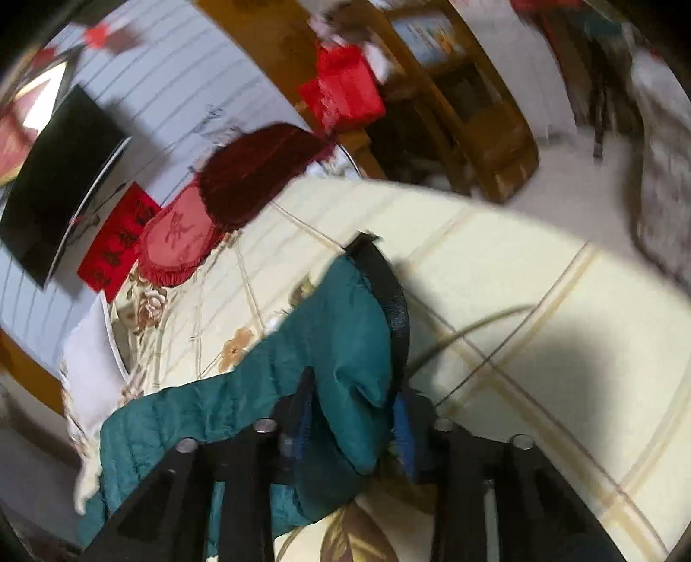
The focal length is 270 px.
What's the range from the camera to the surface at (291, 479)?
68 mm
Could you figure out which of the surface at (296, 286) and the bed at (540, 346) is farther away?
the surface at (296, 286)
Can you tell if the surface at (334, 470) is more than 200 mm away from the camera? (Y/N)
N
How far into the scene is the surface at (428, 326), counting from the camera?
159 mm
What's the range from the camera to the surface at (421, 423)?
79 mm
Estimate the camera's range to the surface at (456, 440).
68 mm
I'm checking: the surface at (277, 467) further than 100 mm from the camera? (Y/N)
N
